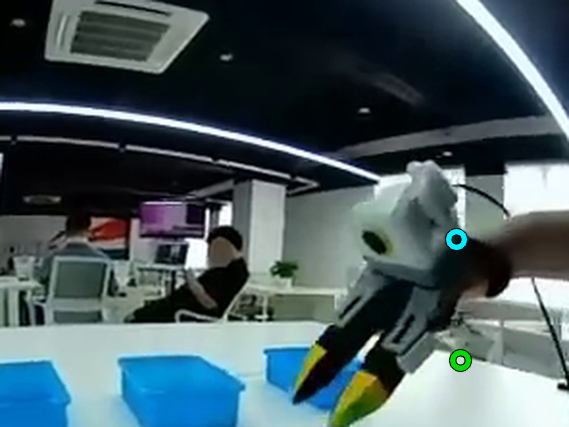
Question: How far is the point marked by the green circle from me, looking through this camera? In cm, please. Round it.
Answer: About 95 cm

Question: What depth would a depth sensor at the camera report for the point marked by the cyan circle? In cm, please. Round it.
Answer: About 28 cm

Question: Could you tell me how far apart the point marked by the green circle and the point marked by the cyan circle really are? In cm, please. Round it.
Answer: About 82 cm

